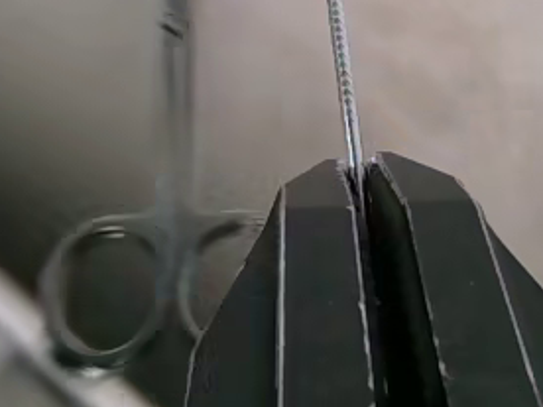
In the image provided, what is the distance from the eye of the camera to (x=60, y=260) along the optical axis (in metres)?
0.133

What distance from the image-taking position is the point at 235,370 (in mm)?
64

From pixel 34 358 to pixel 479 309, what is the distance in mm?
81

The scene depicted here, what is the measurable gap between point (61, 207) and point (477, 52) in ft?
0.283

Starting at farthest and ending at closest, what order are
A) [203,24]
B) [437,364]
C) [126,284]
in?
[203,24] → [126,284] → [437,364]

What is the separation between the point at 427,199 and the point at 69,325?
0.238ft

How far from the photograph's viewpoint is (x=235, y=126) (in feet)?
0.481

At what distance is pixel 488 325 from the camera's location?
0.064 m

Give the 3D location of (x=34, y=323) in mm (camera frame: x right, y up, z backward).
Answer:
(-38, -19, -127)

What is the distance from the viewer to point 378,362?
0.205 ft

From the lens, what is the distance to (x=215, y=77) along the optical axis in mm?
152

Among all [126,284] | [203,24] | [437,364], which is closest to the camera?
[437,364]

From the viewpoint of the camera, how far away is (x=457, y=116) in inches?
5.78

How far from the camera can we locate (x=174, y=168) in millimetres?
143

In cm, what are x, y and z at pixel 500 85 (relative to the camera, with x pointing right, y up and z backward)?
(4.5, 2.3, -15.0)

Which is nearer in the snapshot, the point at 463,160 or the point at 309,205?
the point at 309,205

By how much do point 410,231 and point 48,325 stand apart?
0.245ft

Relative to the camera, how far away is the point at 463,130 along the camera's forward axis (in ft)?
0.477

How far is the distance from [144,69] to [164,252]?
4.1cm

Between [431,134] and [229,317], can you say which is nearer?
[229,317]

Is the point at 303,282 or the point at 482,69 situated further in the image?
the point at 482,69

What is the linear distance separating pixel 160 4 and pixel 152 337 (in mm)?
74

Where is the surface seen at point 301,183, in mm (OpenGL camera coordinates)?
(3, 2, -86)
